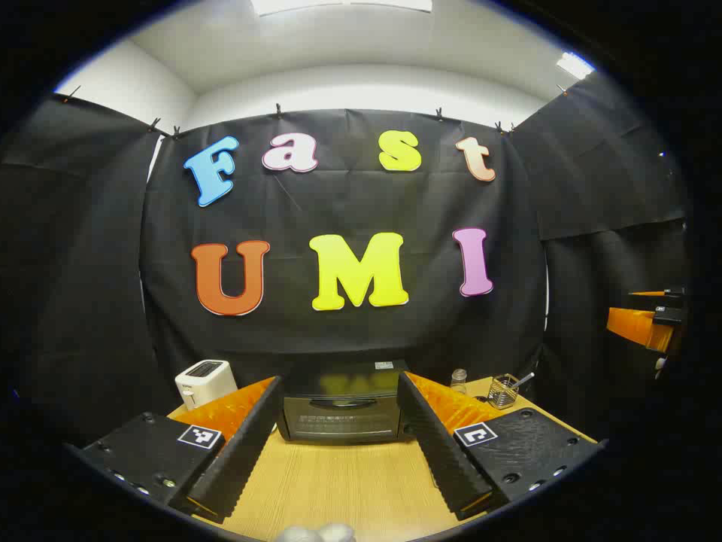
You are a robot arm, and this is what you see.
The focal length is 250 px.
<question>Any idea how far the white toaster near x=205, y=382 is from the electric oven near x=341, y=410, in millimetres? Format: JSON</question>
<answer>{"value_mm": 385}</answer>
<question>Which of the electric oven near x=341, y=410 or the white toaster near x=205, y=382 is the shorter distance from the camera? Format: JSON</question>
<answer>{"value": "electric oven"}</answer>
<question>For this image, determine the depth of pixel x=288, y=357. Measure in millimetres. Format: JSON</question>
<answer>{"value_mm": 730}</answer>
